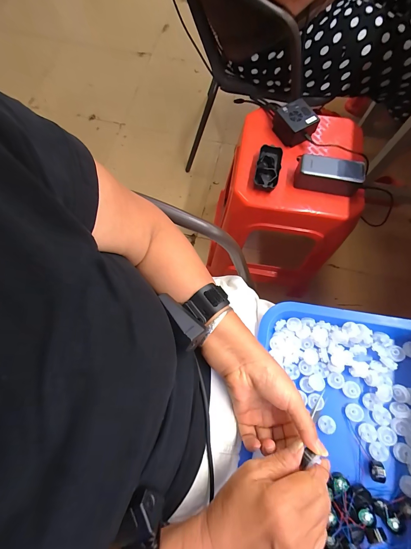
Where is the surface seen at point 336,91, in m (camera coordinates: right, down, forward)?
(0.393, -0.551, 0.759)

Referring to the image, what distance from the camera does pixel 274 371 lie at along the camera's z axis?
0.280 metres

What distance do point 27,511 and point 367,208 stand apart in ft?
4.449

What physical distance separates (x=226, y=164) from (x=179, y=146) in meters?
0.491

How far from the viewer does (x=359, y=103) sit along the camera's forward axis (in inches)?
55.04

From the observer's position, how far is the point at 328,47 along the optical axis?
0.673m

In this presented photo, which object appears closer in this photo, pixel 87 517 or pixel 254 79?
pixel 87 517

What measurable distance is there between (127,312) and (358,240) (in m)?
1.111

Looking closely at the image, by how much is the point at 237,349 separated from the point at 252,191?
0.395 metres

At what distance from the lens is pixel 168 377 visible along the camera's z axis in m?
0.227

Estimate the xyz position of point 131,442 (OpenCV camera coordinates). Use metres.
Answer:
(-0.059, 0.134, 0.201)

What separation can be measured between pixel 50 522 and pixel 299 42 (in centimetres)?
101.8

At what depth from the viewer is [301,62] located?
715 mm

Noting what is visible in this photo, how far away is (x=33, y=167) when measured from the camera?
17.5 cm

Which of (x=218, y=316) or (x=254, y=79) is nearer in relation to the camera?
(x=218, y=316)

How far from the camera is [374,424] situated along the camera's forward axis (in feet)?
1.084

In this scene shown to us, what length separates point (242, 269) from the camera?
0.497m

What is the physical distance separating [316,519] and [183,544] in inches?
4.90

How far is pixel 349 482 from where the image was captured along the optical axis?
31.2 cm

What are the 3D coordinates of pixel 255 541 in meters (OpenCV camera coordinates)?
(0.044, 0.234, 0.222)

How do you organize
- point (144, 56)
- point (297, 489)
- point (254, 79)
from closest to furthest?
point (297, 489) < point (254, 79) < point (144, 56)

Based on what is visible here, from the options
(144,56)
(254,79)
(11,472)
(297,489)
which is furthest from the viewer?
(144,56)

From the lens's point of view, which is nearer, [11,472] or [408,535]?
[11,472]
